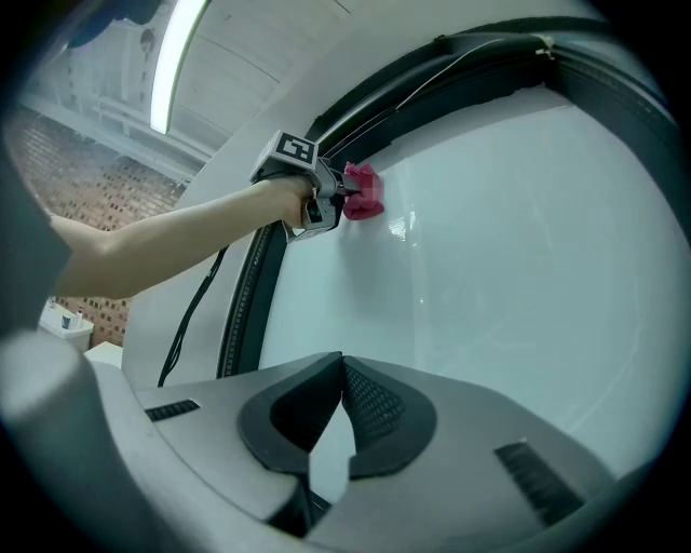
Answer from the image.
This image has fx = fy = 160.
Could you estimate how far the cloth at (364, 191) is from the camera?
Answer:
286 millimetres.
What's the distance to the spot at (243, 350) from the camera position?
Answer:
358 millimetres.
I want the depth gap: how far behind the spot at (382, 335) is the spot at (367, 256)?
Answer:
67 millimetres.
When you look at this picture and think about how far things are from the camera, which would you say is nearer, the spot at (235, 305) or the spot at (411, 312)?
Answer:
The spot at (411, 312).
The spot at (420, 231) — depth?
Answer:
205 millimetres.
Estimate the true distance between the cloth at (364, 191) and the spot at (420, 231).
Answer:
142 millimetres.
In the actual world, the spot at (411, 312) is how far from the spot at (235, 305)?
Answer:
420 millimetres.
depth of the spot at (358, 123)
Answer:
291 millimetres.
